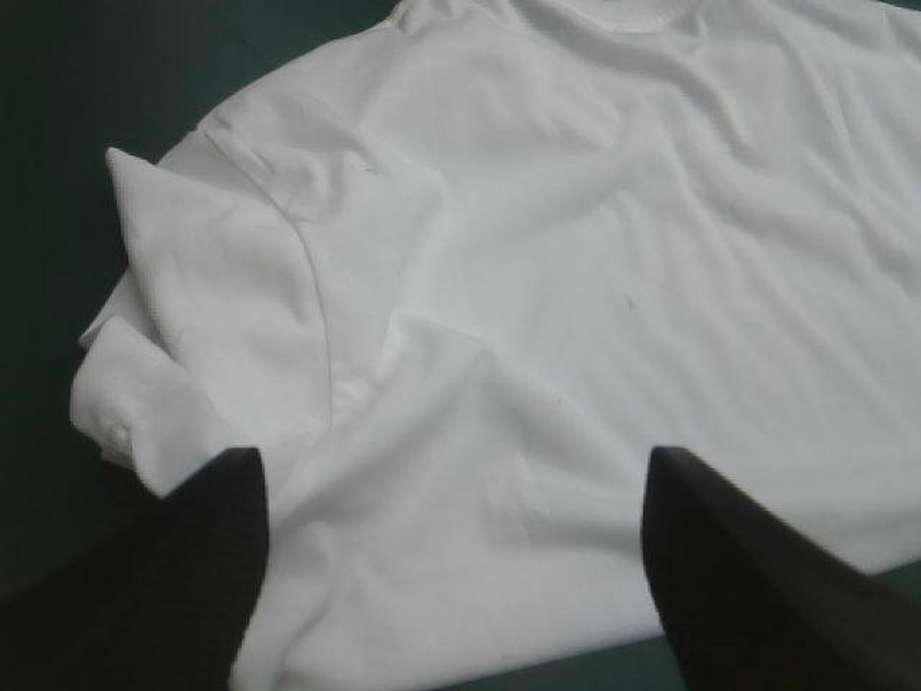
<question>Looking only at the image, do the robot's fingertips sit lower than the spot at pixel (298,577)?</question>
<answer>No.</answer>
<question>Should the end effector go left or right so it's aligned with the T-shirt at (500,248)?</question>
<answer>Right.</answer>
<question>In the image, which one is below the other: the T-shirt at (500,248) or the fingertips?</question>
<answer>The fingertips.</answer>
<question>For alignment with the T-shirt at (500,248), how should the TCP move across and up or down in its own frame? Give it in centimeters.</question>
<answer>2.2 centimeters right, 2.0 centimeters down.</answer>
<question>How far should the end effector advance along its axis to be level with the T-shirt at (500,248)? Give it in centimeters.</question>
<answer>Around 22.6 centimeters.</answer>
